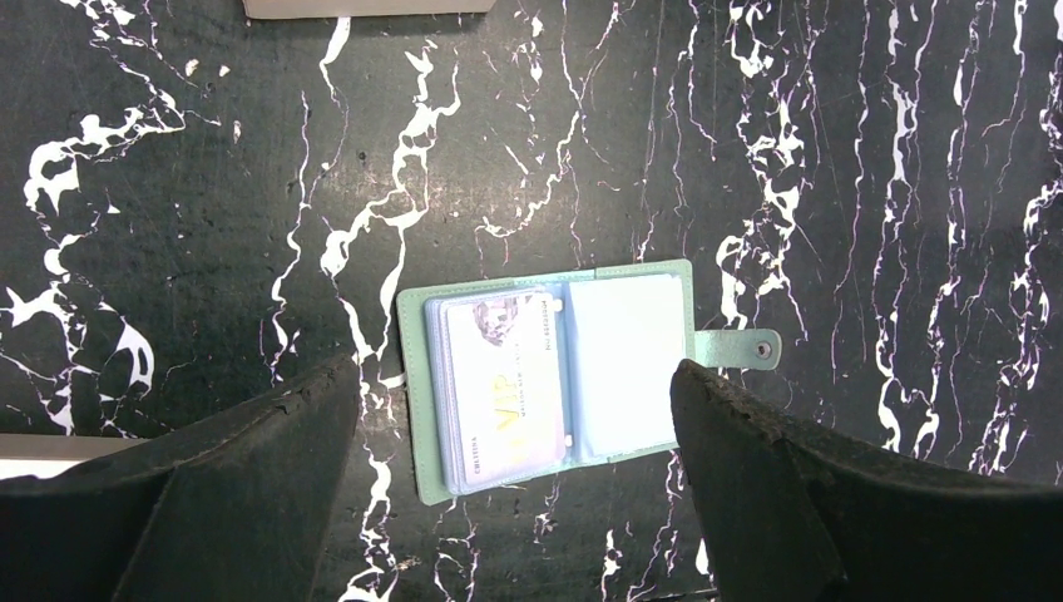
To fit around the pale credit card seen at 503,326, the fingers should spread 5.4 centimeters.
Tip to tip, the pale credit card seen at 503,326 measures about 8.7 centimeters.
